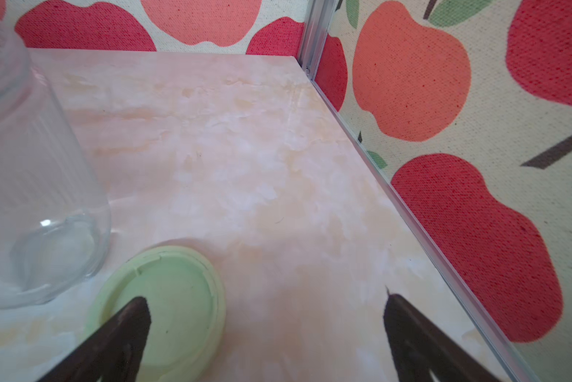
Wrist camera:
Input: Teleop check — nudging the hand 100 mm forward, would it still be short of the green lid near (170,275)?
Output: No.
Input: From the wrist camera view, is the green lid on the gripper's left side?
Output: Yes.
